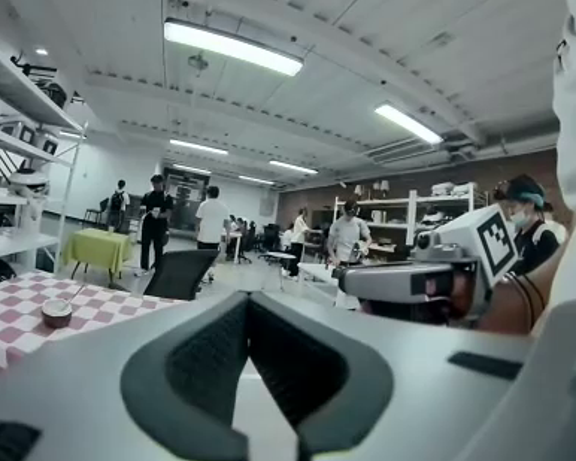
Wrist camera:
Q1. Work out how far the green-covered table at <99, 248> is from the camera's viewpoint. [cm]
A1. 211 cm

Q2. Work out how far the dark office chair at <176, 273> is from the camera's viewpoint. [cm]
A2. 122 cm

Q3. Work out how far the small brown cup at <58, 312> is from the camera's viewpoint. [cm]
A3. 49 cm

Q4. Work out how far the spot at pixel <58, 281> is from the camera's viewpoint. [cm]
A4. 71 cm

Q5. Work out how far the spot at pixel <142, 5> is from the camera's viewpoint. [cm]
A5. 107 cm

